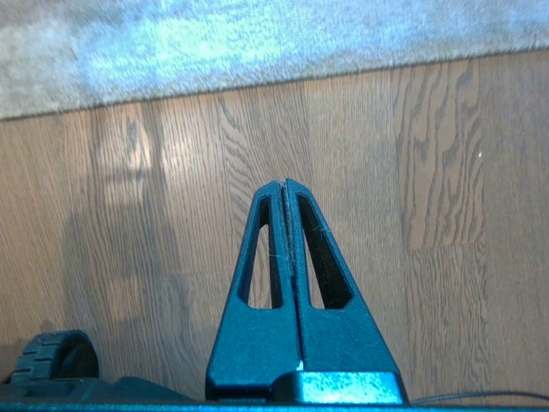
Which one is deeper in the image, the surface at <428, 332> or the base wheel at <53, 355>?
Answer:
That would be the surface at <428, 332>.
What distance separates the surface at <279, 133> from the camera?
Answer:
I'd say 54.7 cm.
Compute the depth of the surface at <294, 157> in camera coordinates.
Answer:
Roughly 55.1 cm.
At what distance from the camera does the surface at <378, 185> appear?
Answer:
Looks like 55.8 cm.
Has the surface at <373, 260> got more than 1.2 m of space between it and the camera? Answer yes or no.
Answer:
No.
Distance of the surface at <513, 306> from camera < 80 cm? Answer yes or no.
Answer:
Yes.
